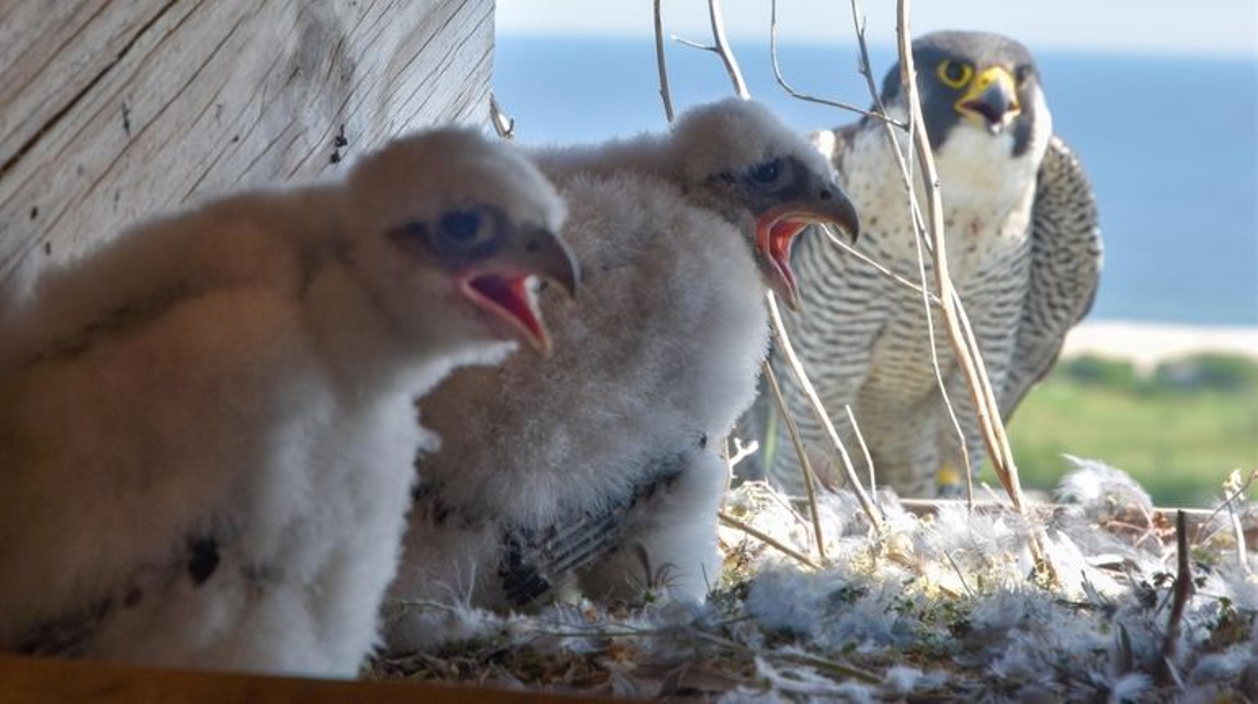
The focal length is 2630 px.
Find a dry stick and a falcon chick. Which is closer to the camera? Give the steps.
Dry stick: at (820, 412), depth ≈ 144.1 cm
Falcon chick: at (616, 379), depth ≈ 123.0 cm
Depths: 123.0 < 144.1
Closer to the camera: falcon chick
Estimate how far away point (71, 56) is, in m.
1.110
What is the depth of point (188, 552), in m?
1.034
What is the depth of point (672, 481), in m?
1.274
